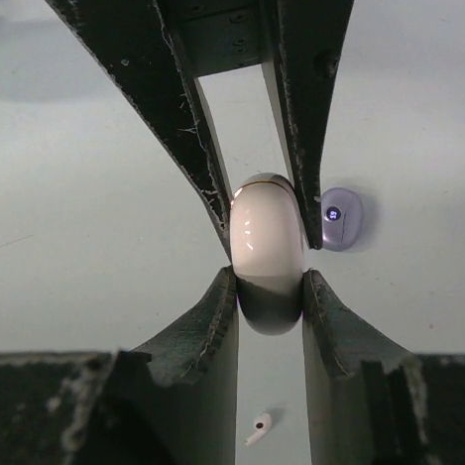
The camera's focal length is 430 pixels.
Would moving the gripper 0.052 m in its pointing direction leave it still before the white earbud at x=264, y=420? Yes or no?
No.

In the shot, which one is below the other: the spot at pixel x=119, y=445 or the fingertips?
The spot at pixel x=119, y=445.

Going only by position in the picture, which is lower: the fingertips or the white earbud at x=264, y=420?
The white earbud at x=264, y=420.

